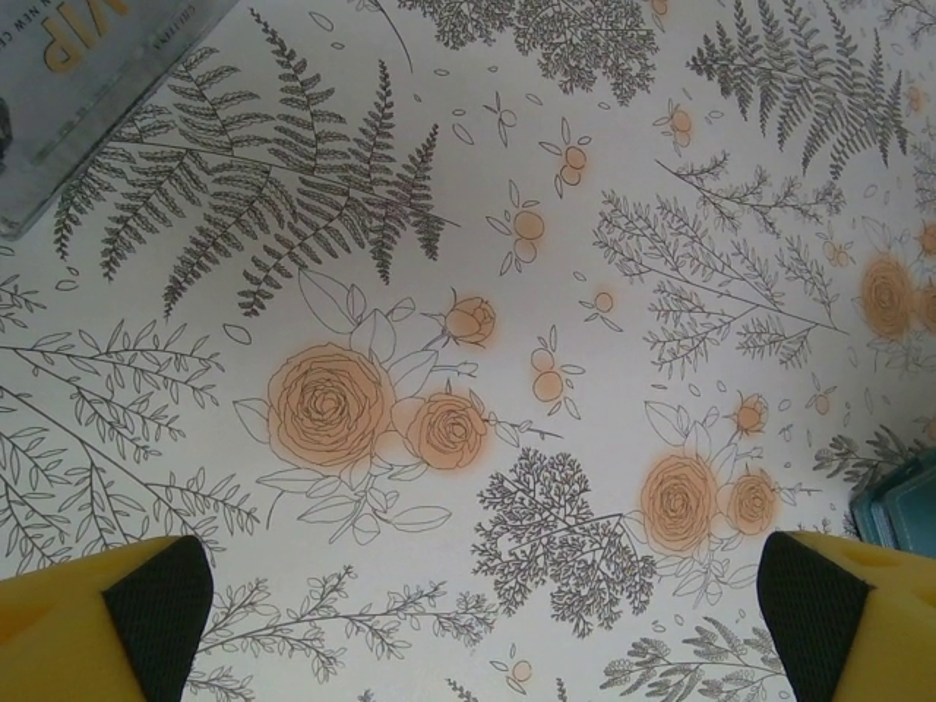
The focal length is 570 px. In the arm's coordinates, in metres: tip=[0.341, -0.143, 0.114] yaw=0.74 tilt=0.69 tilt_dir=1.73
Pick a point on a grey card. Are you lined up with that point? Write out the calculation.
Grey card: pixel (88, 103)
Going straight down, the gripper lands at: (354, 491)
Error right in the image ≈ -0.079 m
Error up in the image ≈ 0.114 m
Image right, in the arm's axes = (cos(yaw), sin(yaw)) = (cos(0.74), sin(0.74)) = (0.738, 0.674)
Image up, in the arm's axes = (-sin(yaw), cos(yaw)) = (-0.674, 0.738)
Move = error right × image right + error up × image up = -0.079 × (0.738, 0.674) + 0.114 × (-0.674, 0.738) = (-0.135, 0.031) m
Target = tip + move = (0.341, -0.143) + (-0.135, 0.031) = (0.206, -0.112) m
Length of the move = √((-0.135)² + 0.031²) = 0.139 m
Lined up (within 0.02 m)? 0.139 ≥ 0.02, so no
